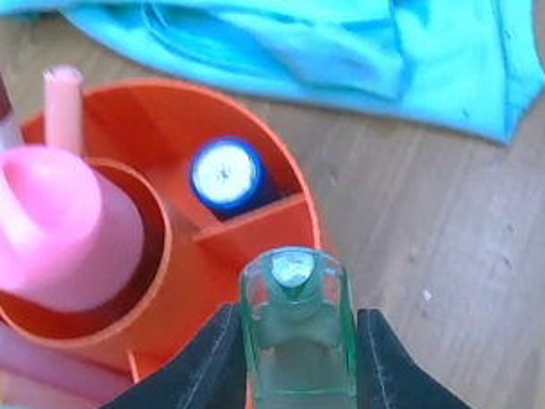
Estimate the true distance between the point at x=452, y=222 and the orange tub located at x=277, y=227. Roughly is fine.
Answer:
4 inches
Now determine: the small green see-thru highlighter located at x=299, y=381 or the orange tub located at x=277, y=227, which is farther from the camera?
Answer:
The orange tub
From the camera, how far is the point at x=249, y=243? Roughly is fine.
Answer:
10 inches
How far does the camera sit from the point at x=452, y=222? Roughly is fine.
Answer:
13 inches
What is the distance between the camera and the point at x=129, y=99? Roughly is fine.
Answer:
11 inches
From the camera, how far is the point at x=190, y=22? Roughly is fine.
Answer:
15 inches
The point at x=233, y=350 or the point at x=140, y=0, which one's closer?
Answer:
The point at x=233, y=350
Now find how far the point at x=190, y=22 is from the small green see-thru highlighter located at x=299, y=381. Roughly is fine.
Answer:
11 inches
